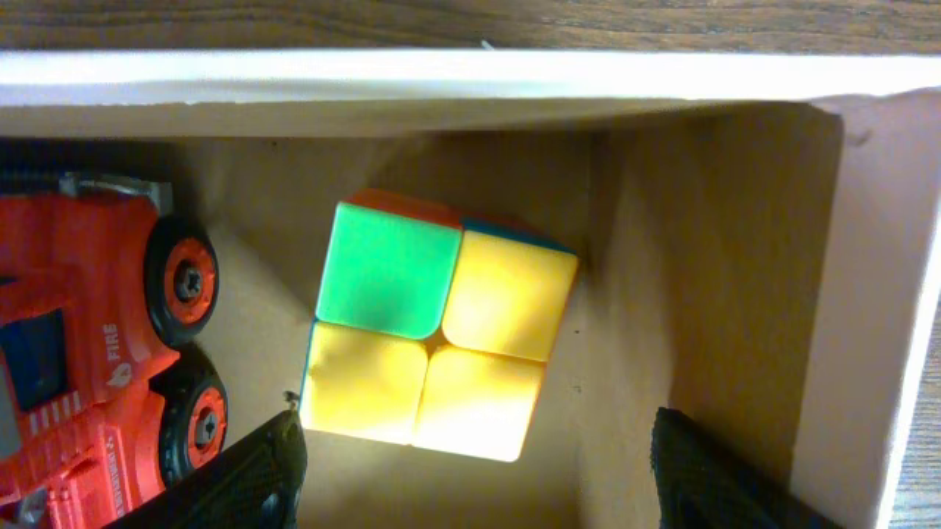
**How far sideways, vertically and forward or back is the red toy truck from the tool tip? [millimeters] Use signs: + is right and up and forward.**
-77, 0, 8

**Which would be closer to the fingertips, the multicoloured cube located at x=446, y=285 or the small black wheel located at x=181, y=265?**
multicoloured cube

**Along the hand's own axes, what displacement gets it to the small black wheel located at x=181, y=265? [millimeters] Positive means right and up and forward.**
-72, 21, 37

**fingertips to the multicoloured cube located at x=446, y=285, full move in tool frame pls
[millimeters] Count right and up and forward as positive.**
-4, 27, 14

